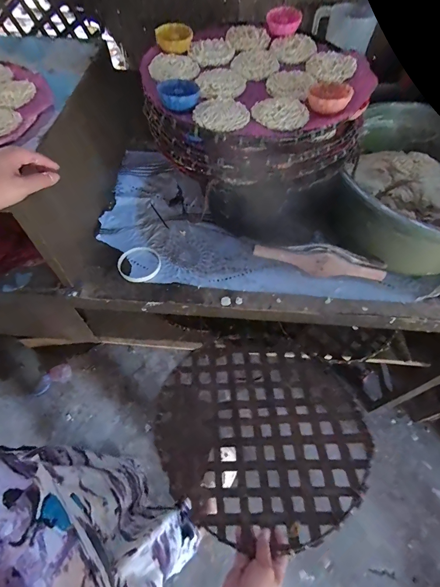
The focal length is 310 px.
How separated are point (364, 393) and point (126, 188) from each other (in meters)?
1.124

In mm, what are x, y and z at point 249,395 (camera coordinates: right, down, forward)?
(60, 206, 633)

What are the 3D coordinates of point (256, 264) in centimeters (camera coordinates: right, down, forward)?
(7.9, -6.2, 68.4)

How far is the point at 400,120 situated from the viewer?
0.732m

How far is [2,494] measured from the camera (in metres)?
0.247

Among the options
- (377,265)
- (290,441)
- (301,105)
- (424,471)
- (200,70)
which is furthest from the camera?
(424,471)

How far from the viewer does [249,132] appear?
17.13 inches

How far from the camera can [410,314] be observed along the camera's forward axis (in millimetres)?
618

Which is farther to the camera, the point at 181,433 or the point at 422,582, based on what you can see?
the point at 422,582

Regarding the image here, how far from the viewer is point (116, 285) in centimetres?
64.7

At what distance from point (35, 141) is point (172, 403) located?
0.527m

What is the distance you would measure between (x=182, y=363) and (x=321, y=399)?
297 mm

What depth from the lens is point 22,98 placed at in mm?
546

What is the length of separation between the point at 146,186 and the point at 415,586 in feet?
4.672

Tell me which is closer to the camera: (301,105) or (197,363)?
(301,105)

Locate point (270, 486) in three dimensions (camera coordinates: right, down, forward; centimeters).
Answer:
(8.6, 32.5, 53.0)

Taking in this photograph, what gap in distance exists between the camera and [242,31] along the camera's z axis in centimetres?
56.4

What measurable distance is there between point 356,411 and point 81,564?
0.503 m

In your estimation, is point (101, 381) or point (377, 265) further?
point (101, 381)

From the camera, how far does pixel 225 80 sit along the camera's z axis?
0.499 meters

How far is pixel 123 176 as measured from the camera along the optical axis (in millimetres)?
829

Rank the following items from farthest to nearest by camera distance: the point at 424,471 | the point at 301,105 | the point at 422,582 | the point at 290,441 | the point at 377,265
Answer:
1. the point at 424,471
2. the point at 422,582
3. the point at 377,265
4. the point at 290,441
5. the point at 301,105

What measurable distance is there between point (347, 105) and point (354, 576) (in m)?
1.263
